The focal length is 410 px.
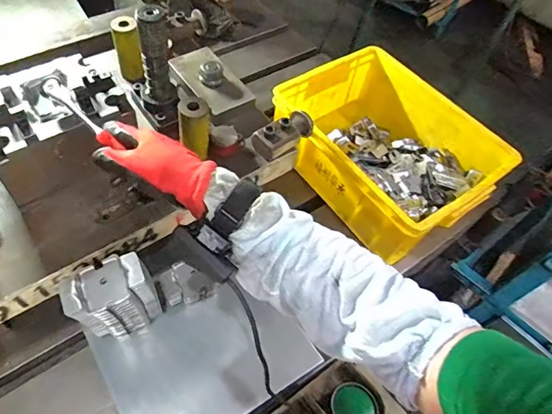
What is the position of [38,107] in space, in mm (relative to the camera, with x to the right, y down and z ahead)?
(-297, -123, 483)

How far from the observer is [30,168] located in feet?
1.578

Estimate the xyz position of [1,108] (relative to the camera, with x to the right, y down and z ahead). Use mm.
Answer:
(-330, -118, 460)

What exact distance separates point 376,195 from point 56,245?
44.4 centimetres

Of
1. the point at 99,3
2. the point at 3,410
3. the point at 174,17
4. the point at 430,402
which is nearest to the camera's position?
the point at 430,402

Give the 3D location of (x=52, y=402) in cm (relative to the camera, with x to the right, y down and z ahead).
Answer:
(-28.5, 24.7, 51.6)

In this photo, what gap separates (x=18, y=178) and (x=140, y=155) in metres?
0.202

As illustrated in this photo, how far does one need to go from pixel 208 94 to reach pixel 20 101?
0.275 meters

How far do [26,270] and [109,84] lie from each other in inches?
9.99

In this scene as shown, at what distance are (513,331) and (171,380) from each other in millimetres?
813

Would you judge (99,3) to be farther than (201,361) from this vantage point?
Yes

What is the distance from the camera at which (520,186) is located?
90.0 cm

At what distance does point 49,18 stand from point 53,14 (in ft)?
0.054

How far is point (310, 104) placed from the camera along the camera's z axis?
82.5cm

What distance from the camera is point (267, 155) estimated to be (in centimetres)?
61.4

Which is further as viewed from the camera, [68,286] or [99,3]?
[99,3]

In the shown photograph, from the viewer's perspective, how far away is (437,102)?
2.471 feet

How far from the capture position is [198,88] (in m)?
0.653

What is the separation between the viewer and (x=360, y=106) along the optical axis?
936 mm

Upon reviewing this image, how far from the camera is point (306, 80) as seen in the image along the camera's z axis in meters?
0.750

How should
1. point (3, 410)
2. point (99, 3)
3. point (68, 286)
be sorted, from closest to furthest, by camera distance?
point (68, 286) → point (3, 410) → point (99, 3)

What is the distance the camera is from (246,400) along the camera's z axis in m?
0.561

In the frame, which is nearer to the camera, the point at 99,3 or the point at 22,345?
the point at 22,345
